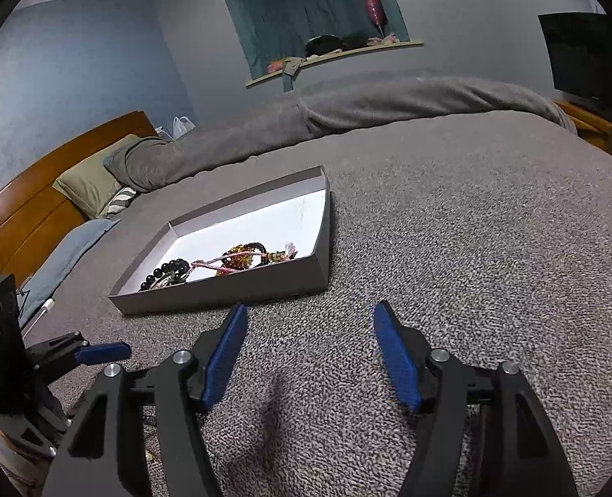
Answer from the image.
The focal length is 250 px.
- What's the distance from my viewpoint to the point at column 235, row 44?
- 1.670 m.
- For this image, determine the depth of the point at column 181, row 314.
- 0.230 m.
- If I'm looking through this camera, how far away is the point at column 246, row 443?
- 0.110 m.
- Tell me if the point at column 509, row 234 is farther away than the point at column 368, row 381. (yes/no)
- Yes.
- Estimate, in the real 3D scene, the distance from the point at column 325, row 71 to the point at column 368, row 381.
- 2.294 m.
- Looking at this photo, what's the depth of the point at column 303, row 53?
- 1.954 m.
